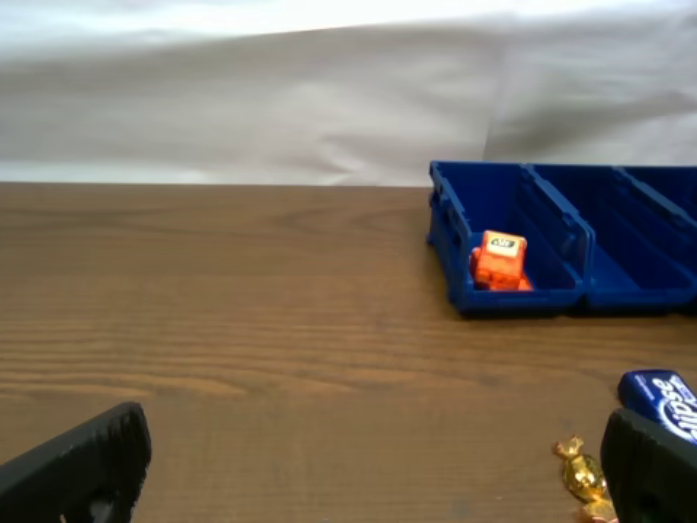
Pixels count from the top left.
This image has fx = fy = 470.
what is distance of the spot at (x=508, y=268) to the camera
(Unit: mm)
380 mm
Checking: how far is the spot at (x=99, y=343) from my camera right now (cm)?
35.8 cm
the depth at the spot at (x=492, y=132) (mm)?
579 mm
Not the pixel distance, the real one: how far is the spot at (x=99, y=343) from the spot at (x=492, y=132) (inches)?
19.0 in
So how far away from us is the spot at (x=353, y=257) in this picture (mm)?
468 mm
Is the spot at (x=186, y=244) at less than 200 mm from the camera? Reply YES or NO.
NO
